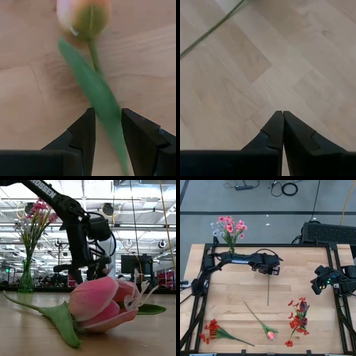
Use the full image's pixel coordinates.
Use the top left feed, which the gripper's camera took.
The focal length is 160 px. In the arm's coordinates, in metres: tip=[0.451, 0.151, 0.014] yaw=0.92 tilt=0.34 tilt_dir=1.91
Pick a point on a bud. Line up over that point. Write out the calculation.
Bud: at (83, 14)
Spot straight below the gripper: (103, 114)
Error right in the picture ≈ -0.016 m
Error up in the picture ≈ 0.068 m
Picture right, in the arm's axes = (cos(yaw), sin(yaw)) = (cos(0.92), sin(0.92)) = (0.606, 0.796)
Picture up, in the arm's axes = (-sin(yaw), cos(yaw)) = (-0.796, 0.606)
Move = error right · picture right + error up · picture up = -0.016 · (0.606, 0.796) + 0.068 · (-0.796, 0.606) = (-0.064, 0.028) m
Target = tip + move = (0.451, 0.151) + (-0.064, 0.028) = (0.387, 0.179) m
Length of the move = √((-0.064)² + 0.028²) = 0.070 m
Lined up before the move (within 0.02 m)? 0.070 ≥ 0.02, so no
